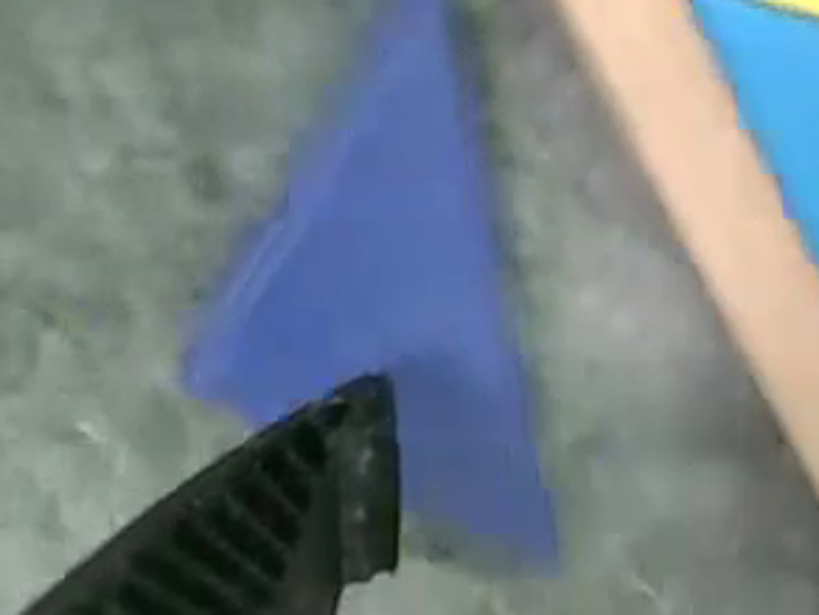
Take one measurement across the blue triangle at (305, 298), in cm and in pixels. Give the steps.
Actual span ~ 3.3 cm
Edge pixels: (202, 318), (499, 262)
Span in pixels = sqrt((499 - 202)**2 + (318 - 262)**2) = 302 px
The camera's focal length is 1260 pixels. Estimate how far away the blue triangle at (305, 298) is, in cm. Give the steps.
Distance from the camera = focal length * actual span / span in pixels = 1260 * 3.3 / 302 = 13.8 cm
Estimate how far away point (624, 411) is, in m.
0.145
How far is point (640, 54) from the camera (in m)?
0.129
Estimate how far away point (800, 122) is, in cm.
13.0
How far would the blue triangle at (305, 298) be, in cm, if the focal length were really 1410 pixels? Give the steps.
Distance from the camera = focal length * actual span / span in pixels = 1410 * 3.3 / 302 = 15.4 cm
